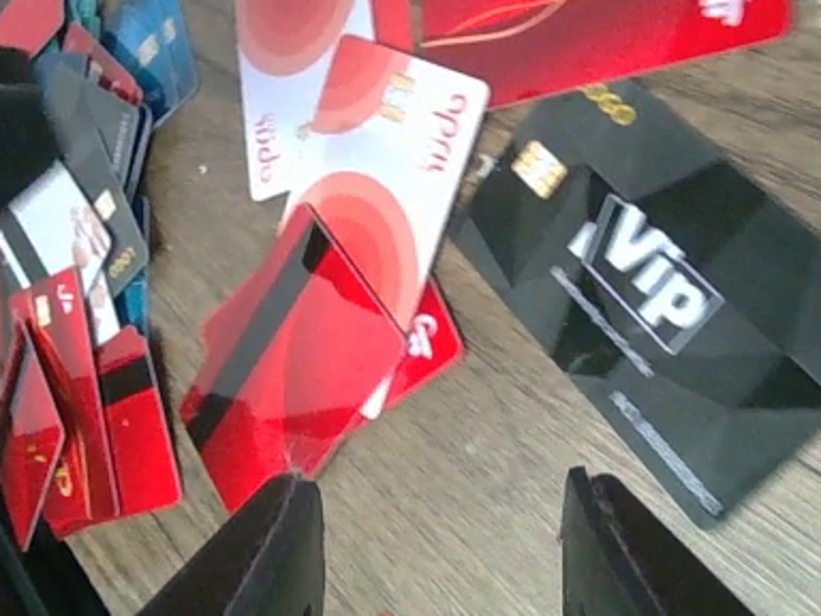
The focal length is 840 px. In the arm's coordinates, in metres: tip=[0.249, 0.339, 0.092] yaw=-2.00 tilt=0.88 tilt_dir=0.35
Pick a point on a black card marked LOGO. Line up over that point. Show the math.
Black card marked LOGO: at (625, 249)
Where the gripper would land: (709, 458)
Offset right in the picture ≈ -0.014 m
Offset up in the picture ≈ 0.039 m
Picture right, in the arm's axes = (cos(yaw), sin(yaw)) = (cos(-2.00), sin(-2.00)) = (-0.416, -0.909)
Picture up, in the arm's axes = (-sin(yaw), cos(yaw)) = (0.909, -0.416)
Move = offset right · picture right + offset up · picture up = -0.014 · (-0.416, -0.909) + 0.039 · (0.909, -0.416) = (0.041, -0.003) m
New position = tip + move = (0.249, 0.339) + (0.041, -0.003) = (0.290, 0.336) m
Distance to move = √(0.041² + (-0.003)²) = 0.041 m
Lined up already (within 0.02 m)? 0.041 ≥ 0.02, so no
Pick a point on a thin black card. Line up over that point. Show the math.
Thin black card: at (704, 319)
Where the gripper would land: (709, 458)
Offset right in the picture ≈ 0.001 m
Offset up in the picture ≈ 0.025 m
Picture right, in the arm's axes = (cos(yaw), sin(yaw)) = (cos(-2.00), sin(-2.00)) = (-0.416, -0.909)
Picture up, in the arm's axes = (-sin(yaw), cos(yaw)) = (0.909, -0.416)
Move = offset right · picture right + offset up · picture up = 0.001 · (-0.416, -0.909) + 0.025 · (0.909, -0.416) = (0.022, -0.011) m
New position = tip + move = (0.249, 0.339) + (0.022, -0.011) = (0.271, 0.328) m
Distance to move = √(0.022² + (-0.011)²) = 0.025 m
Lined up already (within 0.02 m)? 0.025 ≥ 0.02, so no
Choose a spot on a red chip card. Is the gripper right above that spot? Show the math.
Red chip card: at (300, 341)
Where the gripper would land: (709, 458)
Offset right in the picture ≈ -0.109 m
Offset up in the picture ≈ 0.020 m
Picture right, in the arm's axes = (cos(yaw), sin(yaw)) = (cos(-2.00), sin(-2.00)) = (-0.416, -0.909)
Picture up, in the arm's axes = (-sin(yaw), cos(yaw)) = (0.909, -0.416)
Move = offset right · picture right + offset up · picture up = -0.109 · (-0.416, -0.909) + 0.020 · (0.909, -0.416) = (0.064, 0.091) m
New position = tip + move = (0.249, 0.339) + (0.064, 0.091) = (0.313, 0.430) m
Distance to move = √(0.064² + 0.091²) = 0.111 m
Lined up (within 0.02 m)? 0.111 ≥ 0.02, so no
